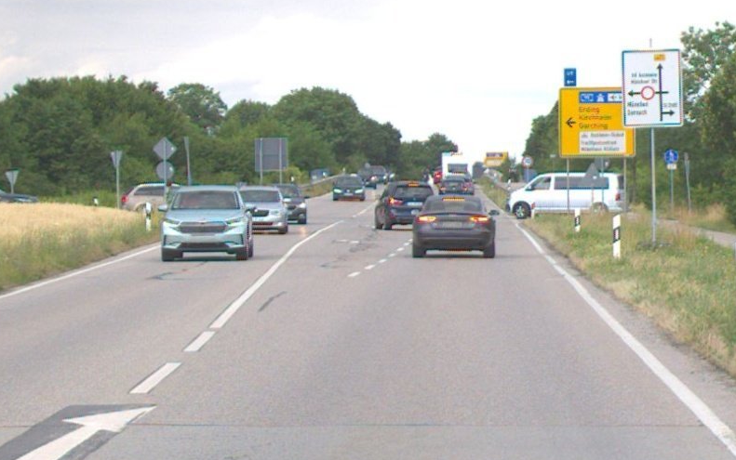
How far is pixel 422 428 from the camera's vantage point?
1979 centimetres

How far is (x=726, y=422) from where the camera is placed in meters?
20.6

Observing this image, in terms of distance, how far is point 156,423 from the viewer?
20.1 metres

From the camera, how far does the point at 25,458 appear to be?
17.7 meters

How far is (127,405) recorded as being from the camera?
22.0 metres

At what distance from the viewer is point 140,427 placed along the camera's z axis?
65.2ft
